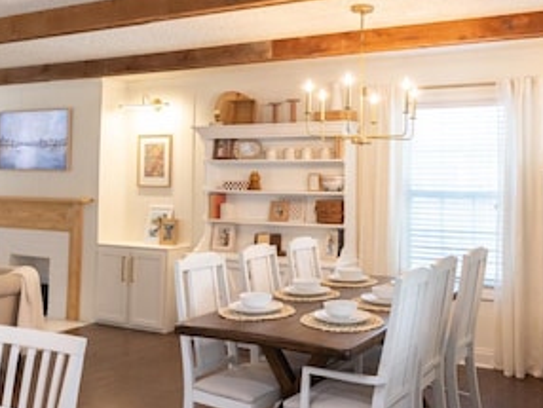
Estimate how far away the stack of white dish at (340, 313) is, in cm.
326.0
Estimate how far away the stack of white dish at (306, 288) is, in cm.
398.7
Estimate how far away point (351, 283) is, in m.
4.398
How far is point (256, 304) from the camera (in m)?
3.404
